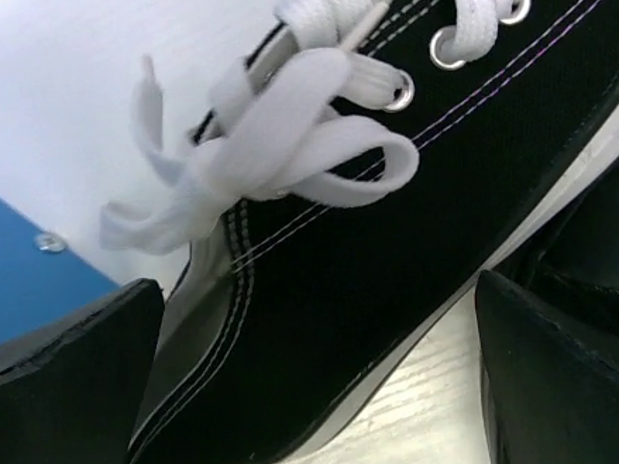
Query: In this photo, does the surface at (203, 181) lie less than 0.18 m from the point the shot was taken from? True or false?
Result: true
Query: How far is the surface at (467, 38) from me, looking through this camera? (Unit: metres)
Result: approximately 0.113 m
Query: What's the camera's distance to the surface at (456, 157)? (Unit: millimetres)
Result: approximately 127 mm
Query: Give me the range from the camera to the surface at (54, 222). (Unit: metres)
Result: approximately 0.221 m
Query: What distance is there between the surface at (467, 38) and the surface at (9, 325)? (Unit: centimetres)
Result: approximately 15.4 cm
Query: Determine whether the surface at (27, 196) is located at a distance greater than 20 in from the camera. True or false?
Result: false
